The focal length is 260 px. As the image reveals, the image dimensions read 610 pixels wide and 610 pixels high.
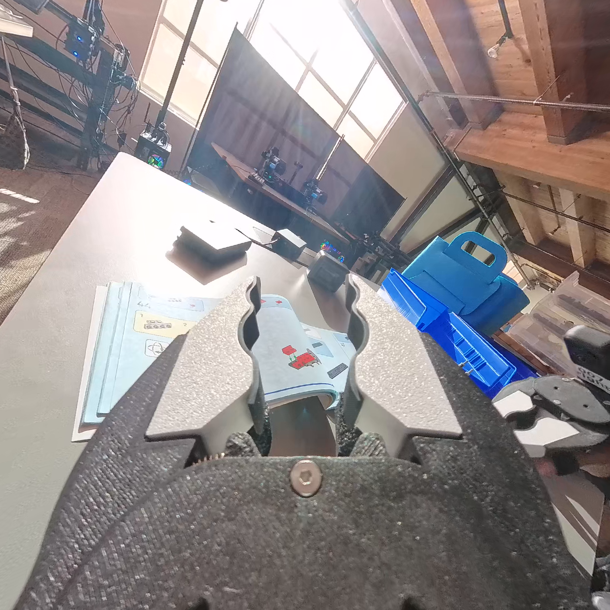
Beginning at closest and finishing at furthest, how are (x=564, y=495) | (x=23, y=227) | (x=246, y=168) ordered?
(x=564, y=495)
(x=23, y=227)
(x=246, y=168)

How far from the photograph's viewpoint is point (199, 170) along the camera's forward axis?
10.136ft

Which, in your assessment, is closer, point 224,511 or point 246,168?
point 224,511

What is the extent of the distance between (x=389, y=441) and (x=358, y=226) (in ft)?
16.603

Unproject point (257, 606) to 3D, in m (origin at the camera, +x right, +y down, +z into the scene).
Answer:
(-0.007, 0.043, 0.037)

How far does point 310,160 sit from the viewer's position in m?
3.774

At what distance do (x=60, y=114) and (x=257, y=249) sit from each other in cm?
369.5

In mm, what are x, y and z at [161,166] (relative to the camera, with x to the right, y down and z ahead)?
(-1321, -1280, 2362)

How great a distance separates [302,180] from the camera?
388.3cm

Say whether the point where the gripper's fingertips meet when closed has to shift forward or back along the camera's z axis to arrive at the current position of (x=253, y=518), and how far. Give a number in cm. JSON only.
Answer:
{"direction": "back", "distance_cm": 10.7}

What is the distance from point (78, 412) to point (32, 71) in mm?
3641

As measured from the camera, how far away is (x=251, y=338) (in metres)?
0.106

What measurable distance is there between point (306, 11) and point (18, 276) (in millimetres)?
3949

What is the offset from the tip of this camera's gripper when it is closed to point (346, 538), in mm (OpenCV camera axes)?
(7, 55, -110)

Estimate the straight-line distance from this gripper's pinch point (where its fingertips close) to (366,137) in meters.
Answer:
4.885

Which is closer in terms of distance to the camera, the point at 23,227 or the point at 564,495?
the point at 564,495

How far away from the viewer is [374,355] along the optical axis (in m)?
0.083

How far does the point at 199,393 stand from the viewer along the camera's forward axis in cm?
7.2

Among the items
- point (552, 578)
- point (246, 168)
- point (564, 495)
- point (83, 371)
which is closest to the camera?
point (552, 578)

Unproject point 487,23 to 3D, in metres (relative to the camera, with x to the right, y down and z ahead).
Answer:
(2.083, -3.212, 2.915)

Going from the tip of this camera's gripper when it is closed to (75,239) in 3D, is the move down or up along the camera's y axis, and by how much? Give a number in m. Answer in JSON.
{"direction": "up", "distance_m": 0.042}

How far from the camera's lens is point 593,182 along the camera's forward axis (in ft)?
9.986

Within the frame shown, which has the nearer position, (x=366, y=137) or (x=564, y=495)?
(x=564, y=495)

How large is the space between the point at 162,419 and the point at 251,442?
0.95 inches

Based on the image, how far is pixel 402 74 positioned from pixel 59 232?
4.585 metres

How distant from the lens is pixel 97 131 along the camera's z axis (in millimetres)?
2113

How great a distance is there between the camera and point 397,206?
4.927 meters
